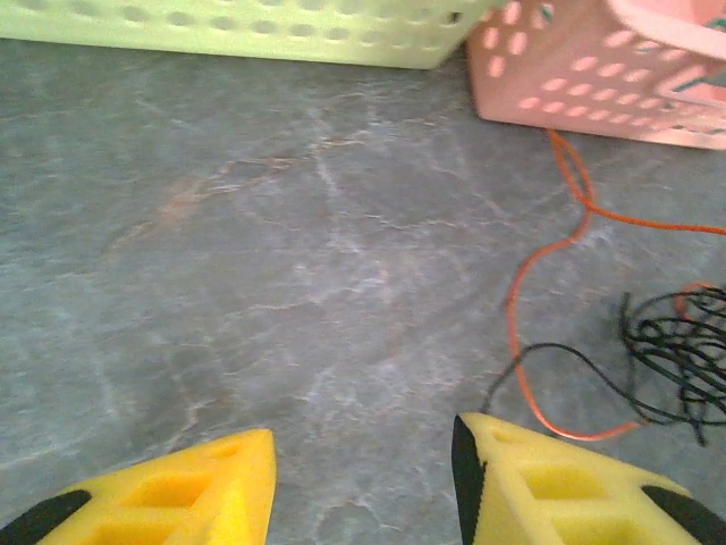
What depth does the camera see pixel (307,503) at?
1: 257 millimeters
2: 672 millimeters
3: 416 millimeters
4: 159 millimeters
Answer:
4
Guess how far pixel (580,66) is from the lens.
1: 88 millimeters
2: 708 millimeters
3: 176 millimeters
4: 353 millimeters
Answer:
3
Pixel (377,277) — depth?
1: 186 millimeters
2: 48 millimeters
3: 366 millimeters
4: 95 millimeters
Answer:
1
I'd like the distance from the camera to pixel (69,27).
1: 88 millimeters
2: 152 millimeters
Answer:
2
Who's closer to the camera, pixel (359,320) or pixel (141,388)?
1: pixel (359,320)
2: pixel (141,388)
Answer:
2
Distance from camera to pixel (530,186): does it exceed 440 millimeters?
1: Yes
2: No
Answer:
2
Any idea how far pixel (580,66) is from pixel (69,27)?
1: 660 millimeters
2: 353 millimeters
3: 189 millimeters
Answer:
3
In three-dimensional space, how far apart are pixel (307,503) and pixel (377,277)?
1: 392 millimeters
2: 187 millimeters
3: 821 millimeters
4: 89 millimeters
Answer:
4
